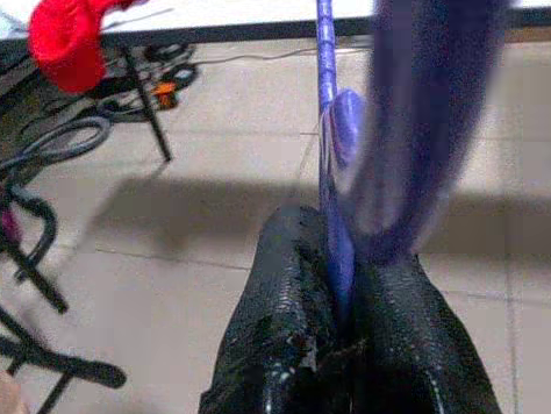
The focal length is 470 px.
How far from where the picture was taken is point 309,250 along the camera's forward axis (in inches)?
2.91

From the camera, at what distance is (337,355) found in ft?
0.20

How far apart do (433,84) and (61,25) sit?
487 millimetres

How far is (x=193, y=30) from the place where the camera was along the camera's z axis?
42.3 centimetres

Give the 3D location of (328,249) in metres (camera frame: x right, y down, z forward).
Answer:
(0.008, 0.007, 0.075)

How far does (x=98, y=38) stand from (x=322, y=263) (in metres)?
0.46

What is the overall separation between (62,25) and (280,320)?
0.49 metres

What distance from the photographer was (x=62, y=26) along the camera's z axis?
1.515 feet

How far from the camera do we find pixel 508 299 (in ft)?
2.96

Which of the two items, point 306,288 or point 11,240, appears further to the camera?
point 11,240

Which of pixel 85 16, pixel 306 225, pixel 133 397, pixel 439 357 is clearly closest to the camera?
pixel 439 357

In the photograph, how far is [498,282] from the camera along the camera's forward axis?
0.93 metres

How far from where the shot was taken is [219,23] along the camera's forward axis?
0.41 m

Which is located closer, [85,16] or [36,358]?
[85,16]

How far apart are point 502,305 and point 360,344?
3.133 feet

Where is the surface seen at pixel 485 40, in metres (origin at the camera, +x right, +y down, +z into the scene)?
(0.028, -0.022, 0.061)

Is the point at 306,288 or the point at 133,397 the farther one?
the point at 133,397

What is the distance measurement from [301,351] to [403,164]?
0.03 metres

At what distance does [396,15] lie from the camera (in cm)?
6.3

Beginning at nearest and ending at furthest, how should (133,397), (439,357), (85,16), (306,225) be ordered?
(439,357)
(306,225)
(85,16)
(133,397)

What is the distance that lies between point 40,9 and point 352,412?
20.65 inches

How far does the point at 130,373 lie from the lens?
96.8 centimetres

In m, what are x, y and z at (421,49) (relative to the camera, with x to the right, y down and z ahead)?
(0.020, -0.021, 0.062)
